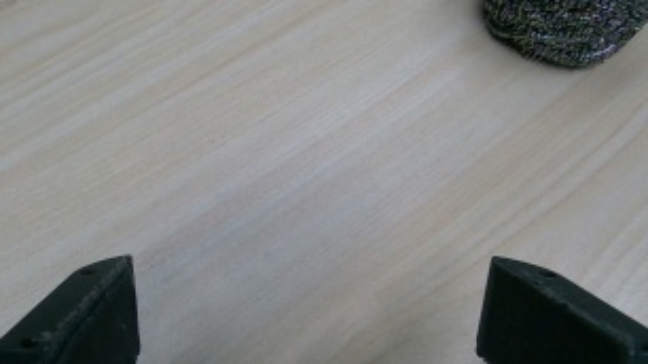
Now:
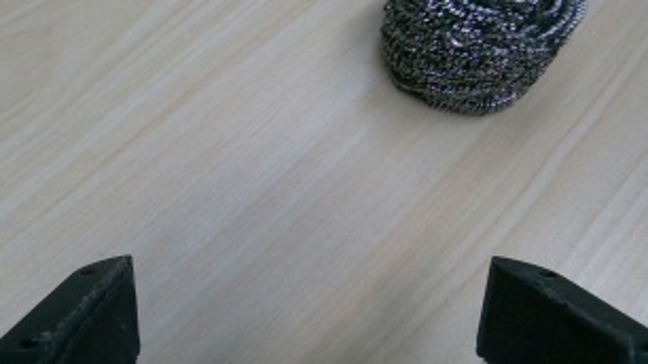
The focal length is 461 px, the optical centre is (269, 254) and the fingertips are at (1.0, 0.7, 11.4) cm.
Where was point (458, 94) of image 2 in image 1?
[557, 40]
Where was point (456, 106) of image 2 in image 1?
[550, 57]
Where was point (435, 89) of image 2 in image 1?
[534, 35]
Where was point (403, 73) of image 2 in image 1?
[504, 19]
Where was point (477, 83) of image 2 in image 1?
[579, 28]
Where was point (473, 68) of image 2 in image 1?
[579, 11]
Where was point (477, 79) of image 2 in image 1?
[580, 23]
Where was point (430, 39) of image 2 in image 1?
out of view
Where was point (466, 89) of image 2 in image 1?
[567, 36]
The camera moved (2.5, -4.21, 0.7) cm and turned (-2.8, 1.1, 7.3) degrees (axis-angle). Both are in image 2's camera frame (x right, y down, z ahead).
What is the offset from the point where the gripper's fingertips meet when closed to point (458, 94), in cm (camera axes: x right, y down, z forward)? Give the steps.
Same point in image 1: (557, 40)
Lens distortion: small
Without the rotation = (557, 40) rotated by (2.8, -1.1, -7.3) degrees = (521, -21)
Parallax in y = -21 - 94 = -115 px
Pixels from centre = -21 - 254 = -275 px
Depth = (focal length · move down - pixels from centre · move ahead) / parallax = (461 · (-4.21) - (-275) · 0.7) / (-115) = (-1940.81 - (-192.5)) / (-115) = -1748.31 / (-115) = 15.2 cm
Right of the camera = (x - centre x) · depth / focal length = (458 - 269) · 15.2 / 461 = 6.2 cm
Down from the camera = (y - centre y) · depth / focal length = (94 - 254) · 15.2 / 461 = -5.3 cm
Offset = (right, down, depth) - fingertips = (6.2, -5.3, 15.2) - (1.0, 0.7, 11.4) = (5.2, -6.0, 3.8) cm
Between the fingers? no
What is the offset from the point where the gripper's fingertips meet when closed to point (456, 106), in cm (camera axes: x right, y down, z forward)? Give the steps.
Same point in image 1: (550, 57)
Lens distortion: small
Without the rotation = (550, 57) rotated by (2.8, -1.1, -7.3) degrees = (516, -2)
Parallax in y = -2 - 106 = -108 px
Pixels from centre = -2 - 254 = -256 px
Depth = (focal length · move down - pixels from centre · move ahead) / parallax = (461 · (-4.21) - (-256) · 0.7) / (-108) = (-1940.81 - (-179.2)) / (-108) = -1761.61 / (-108) = 16.3 cm
Right of the camera = (x - centre x) · depth / focal length = (456 - 269) · 16.3 / 461 = 6.6 cm
Down from the camera = (y - centre y) · depth / focal length = (106 - 254) · 16.3 / 461 = -5.2 cm
Offset = (right, down, depth) - fingertips = (6.6, -5.2, 16.3) - (1.0, 0.7, 11.4) = (5.6, -5.9, 4.9) cm
Between the fingers? no
